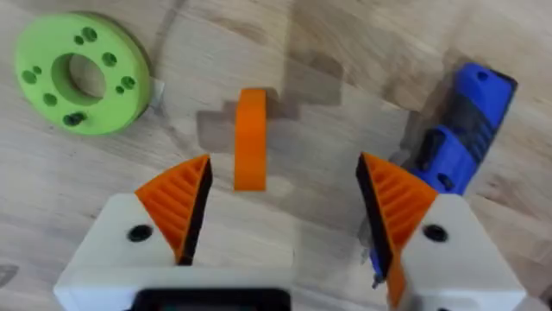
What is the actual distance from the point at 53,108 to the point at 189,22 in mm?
119

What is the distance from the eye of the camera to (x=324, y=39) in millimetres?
241

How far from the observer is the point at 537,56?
254mm

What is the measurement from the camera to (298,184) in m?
0.296

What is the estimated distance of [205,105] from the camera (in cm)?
25.9

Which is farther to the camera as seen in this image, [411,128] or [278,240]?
[278,240]

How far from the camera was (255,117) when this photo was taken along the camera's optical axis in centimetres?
20.7

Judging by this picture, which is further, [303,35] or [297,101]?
[297,101]

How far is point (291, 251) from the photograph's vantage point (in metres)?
0.333

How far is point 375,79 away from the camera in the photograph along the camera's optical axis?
10.10 inches

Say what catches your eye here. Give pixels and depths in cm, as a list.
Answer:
- blue screwdriver [462,130]: 24.1 cm

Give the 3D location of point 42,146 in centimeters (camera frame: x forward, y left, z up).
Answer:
(26.8, 20.2, 0.4)

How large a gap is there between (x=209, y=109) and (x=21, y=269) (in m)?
0.272

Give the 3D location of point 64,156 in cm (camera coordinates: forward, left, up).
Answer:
(27.3, 18.7, -0.5)

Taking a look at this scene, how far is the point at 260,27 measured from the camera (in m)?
0.235

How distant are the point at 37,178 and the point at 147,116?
12.2 cm

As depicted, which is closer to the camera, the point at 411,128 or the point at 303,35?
the point at 303,35

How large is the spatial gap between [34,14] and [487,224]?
441mm
